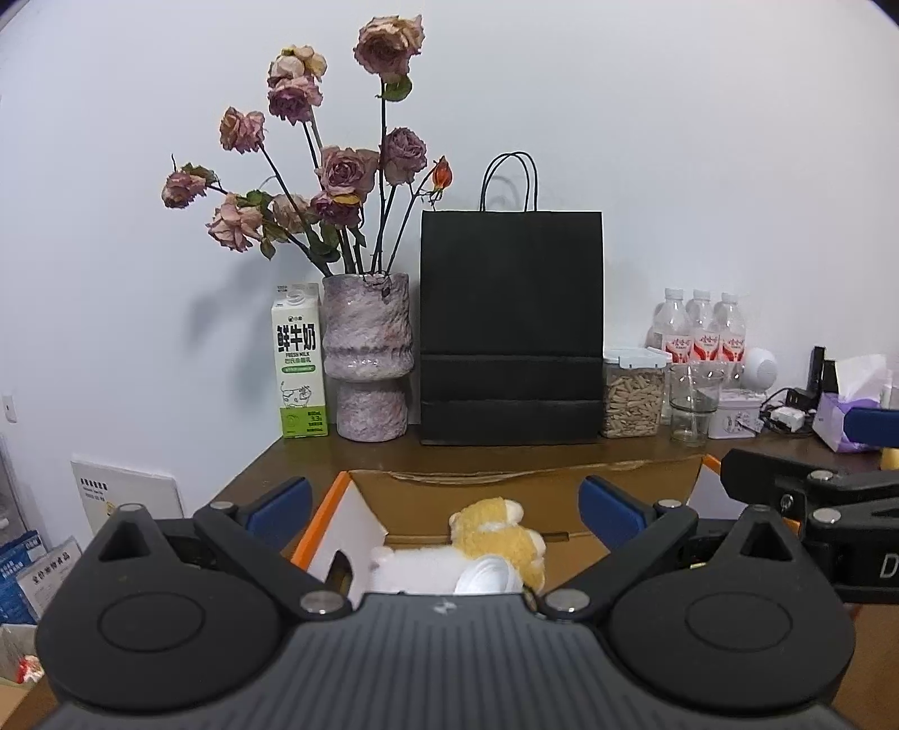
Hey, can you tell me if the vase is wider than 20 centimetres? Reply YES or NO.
NO

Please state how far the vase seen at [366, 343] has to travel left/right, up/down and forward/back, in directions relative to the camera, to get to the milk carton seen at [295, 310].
11.5 centimetres to the left, 5.3 centimetres up, 2.6 centimetres forward

